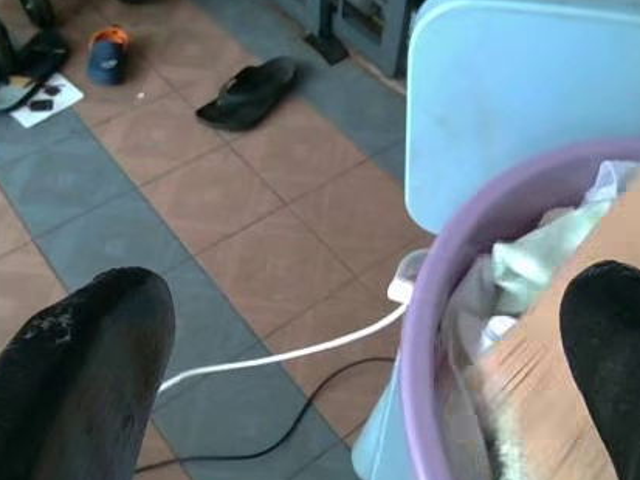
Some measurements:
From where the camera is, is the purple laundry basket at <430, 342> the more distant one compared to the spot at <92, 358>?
yes
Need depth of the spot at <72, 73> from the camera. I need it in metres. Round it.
roughly 1.20 metres
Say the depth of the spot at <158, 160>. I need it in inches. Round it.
roughly 43 inches
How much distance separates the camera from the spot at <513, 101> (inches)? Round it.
roughly 15 inches
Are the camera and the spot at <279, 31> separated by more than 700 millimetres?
yes
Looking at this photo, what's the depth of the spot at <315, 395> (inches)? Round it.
roughly 35 inches
